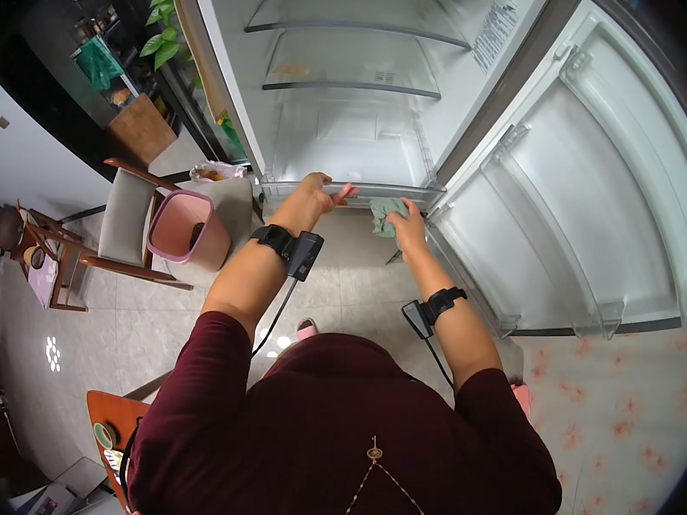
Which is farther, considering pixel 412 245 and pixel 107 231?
pixel 107 231

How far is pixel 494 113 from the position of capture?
345 mm

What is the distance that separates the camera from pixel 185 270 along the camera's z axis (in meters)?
0.987

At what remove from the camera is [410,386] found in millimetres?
333

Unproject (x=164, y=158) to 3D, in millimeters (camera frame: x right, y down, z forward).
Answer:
(-1379, -791, 1593)

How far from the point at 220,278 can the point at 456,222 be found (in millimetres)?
582

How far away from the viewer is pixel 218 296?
1.049 ft

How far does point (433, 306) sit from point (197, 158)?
199.2cm

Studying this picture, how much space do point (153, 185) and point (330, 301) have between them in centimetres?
107.4

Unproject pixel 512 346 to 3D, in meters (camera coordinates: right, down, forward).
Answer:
(1.141, 0.588, 1.433)

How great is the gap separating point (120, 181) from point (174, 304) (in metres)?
0.928

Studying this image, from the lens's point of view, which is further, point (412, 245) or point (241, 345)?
point (412, 245)

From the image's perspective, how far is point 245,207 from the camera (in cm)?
105.0

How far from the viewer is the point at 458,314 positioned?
39.6 centimetres

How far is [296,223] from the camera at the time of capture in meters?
0.401

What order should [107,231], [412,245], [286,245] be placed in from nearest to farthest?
[286,245]
[412,245]
[107,231]

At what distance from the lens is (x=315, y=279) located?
1.434 metres

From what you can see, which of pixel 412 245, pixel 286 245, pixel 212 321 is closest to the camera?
pixel 212 321

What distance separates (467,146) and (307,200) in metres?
0.338

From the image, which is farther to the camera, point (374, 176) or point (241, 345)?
point (374, 176)

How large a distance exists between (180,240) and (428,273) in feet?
3.069

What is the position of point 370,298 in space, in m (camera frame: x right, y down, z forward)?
(0.154, 0.231, 1.471)

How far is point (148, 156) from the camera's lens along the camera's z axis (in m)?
1.495
